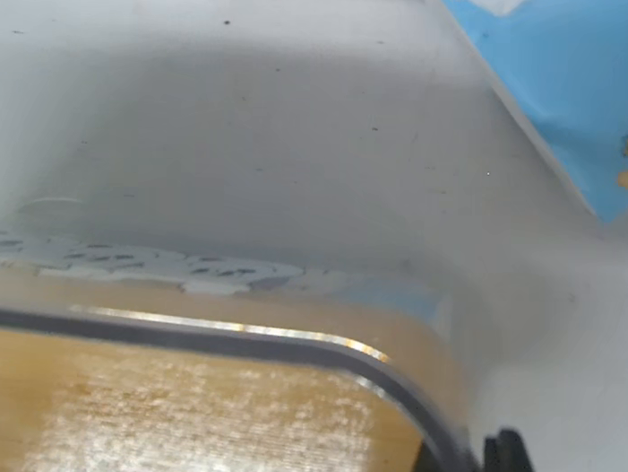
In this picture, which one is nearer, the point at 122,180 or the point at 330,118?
the point at 330,118

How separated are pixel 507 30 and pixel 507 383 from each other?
4.23 inches

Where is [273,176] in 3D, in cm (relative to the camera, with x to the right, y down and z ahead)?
(-1.1, -1.9, 20.2)

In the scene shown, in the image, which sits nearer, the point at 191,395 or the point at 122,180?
the point at 191,395

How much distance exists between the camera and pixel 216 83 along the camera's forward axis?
20.6 centimetres

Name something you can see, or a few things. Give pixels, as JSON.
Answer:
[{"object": "clear tissue box", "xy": [152, 330]}]

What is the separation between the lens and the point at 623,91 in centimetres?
10.9

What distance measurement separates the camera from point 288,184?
20.1cm

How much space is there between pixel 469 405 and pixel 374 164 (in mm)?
74

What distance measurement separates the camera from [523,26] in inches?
4.47

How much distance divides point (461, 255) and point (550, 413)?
50 mm

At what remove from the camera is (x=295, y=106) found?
7.79 inches

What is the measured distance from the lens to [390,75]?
186 mm

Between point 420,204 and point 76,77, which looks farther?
point 76,77

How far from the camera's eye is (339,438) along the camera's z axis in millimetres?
120

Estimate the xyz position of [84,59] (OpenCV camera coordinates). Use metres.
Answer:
(-0.075, -0.057, 0.221)

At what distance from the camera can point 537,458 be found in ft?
0.60

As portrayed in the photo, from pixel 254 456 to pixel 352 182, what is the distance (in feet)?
0.29
